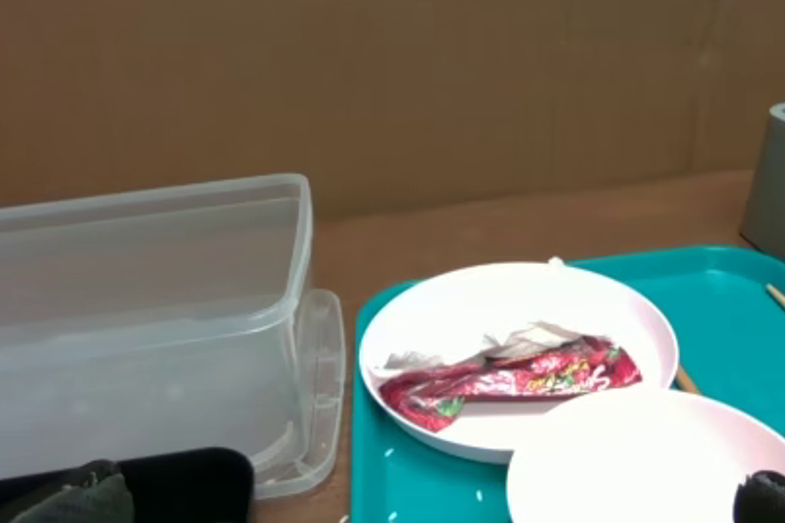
Distance from the end of the fingers to the shiny crinkled red wrapper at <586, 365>, please. Roughly is fine.
27 centimeters
To center the gripper on the white plate at <454, 307>, go left or right?
right
Along the line the hand is pointing, how far ahead of the fingertips does the white plate at <454, 307> lie? Roughly is fine.
32 centimeters
